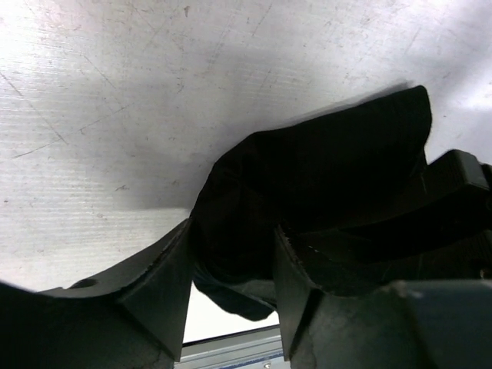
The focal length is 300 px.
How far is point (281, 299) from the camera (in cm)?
12.3
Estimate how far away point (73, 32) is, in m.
0.093
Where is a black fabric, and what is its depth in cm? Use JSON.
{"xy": [303, 174], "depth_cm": 15.4}
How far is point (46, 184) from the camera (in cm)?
12.5
